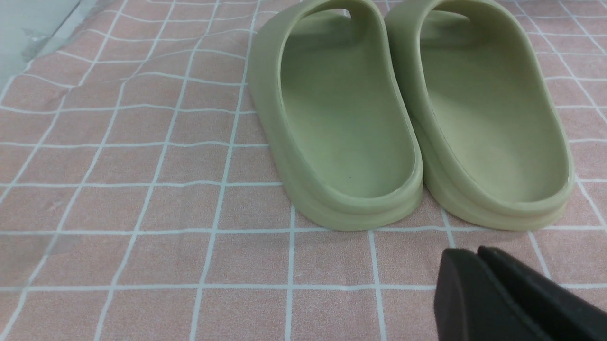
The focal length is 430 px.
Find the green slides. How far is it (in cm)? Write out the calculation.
Position in the image: (404, 120)
Edges: (258, 115), (557, 114)
Apparent span = √((557 − 258)² + (115 − 114)²) = 299 px
True span ≈ 20.1 cm
Distance = focal length × true span ÷ apparent span = 430 × 20.1 ÷ 299 = 28.9 cm
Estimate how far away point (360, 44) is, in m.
0.359
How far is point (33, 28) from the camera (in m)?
0.442
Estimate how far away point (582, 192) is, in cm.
28.1
